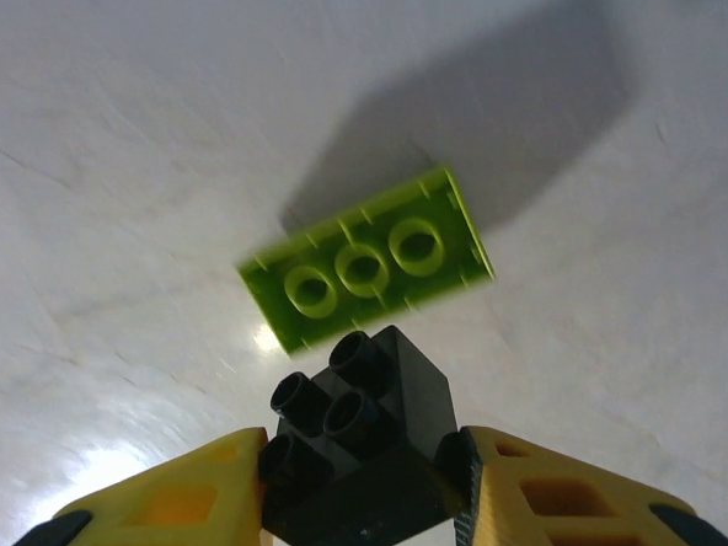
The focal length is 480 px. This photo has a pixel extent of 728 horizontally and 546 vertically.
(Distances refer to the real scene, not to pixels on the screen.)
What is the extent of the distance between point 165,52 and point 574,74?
0.372ft

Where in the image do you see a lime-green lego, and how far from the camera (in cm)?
[365, 265], 13.4 cm

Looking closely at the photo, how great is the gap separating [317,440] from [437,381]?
0.027 meters

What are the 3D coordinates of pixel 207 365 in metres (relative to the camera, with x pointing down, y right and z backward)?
(0.033, -0.056, -0.173)

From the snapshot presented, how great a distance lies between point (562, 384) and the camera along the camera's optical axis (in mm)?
162

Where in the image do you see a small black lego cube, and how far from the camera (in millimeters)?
(368, 440), 76 millimeters

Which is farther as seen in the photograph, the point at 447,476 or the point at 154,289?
the point at 154,289

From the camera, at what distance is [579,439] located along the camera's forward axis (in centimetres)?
16.8

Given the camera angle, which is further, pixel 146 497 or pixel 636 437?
pixel 636 437

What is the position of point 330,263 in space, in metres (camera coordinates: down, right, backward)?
(-0.003, -0.009, -0.134)

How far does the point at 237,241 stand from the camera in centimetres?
15.5

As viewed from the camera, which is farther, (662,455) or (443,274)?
(662,455)

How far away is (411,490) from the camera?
0.076 metres

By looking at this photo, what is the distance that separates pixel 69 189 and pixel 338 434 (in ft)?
0.433

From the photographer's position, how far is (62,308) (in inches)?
6.71

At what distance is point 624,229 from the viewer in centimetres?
14.2

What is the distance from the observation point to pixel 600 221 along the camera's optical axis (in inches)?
5.57

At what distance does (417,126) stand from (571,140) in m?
0.043

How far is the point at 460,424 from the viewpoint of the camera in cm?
17.1
